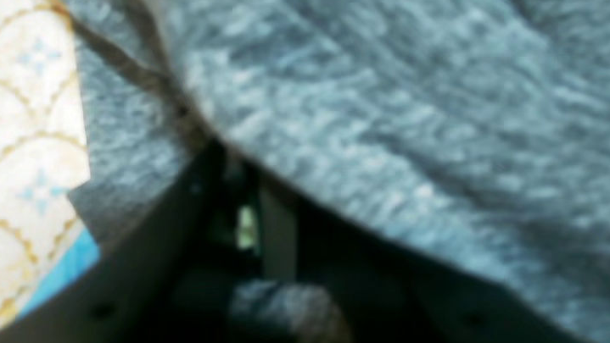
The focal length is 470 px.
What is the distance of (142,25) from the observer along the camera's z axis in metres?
0.11

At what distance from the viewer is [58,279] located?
4.55 inches

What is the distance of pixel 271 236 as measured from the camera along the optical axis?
9.8 centimetres

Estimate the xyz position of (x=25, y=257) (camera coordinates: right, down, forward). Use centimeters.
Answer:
(-7.1, 2.2, 11.5)

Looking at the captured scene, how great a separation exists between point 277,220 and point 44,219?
0.07 metres

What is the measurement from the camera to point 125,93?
0.11 m

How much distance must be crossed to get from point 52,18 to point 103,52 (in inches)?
1.00

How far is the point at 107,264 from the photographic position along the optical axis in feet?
0.22

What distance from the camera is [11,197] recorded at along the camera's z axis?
11.7 centimetres

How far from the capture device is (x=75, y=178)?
0.12 m

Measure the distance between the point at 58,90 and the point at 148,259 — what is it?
0.261 ft

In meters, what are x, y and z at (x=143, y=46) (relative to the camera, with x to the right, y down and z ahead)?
(-0.039, -0.031, 0.110)

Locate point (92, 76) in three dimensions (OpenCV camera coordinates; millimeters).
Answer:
(-55, -25, 118)

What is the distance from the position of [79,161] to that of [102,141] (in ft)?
0.03

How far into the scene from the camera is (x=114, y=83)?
0.12 metres

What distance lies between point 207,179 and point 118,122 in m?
0.04

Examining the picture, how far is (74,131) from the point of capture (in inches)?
4.71
